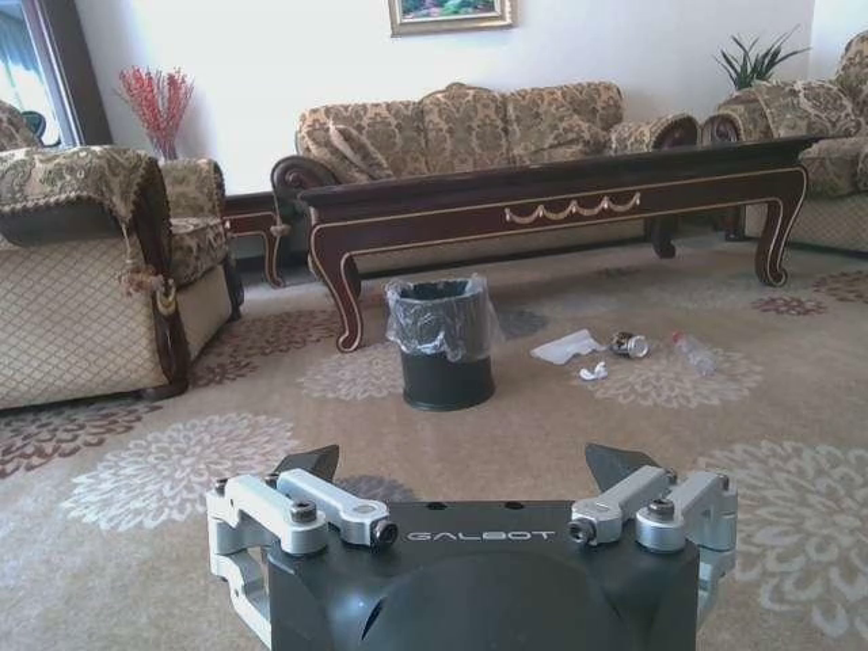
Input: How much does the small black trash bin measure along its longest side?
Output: 1.0 feet
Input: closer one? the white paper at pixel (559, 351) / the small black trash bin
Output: the small black trash bin
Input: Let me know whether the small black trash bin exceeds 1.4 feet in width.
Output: no
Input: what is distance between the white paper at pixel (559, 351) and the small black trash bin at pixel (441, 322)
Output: 1.5 feet
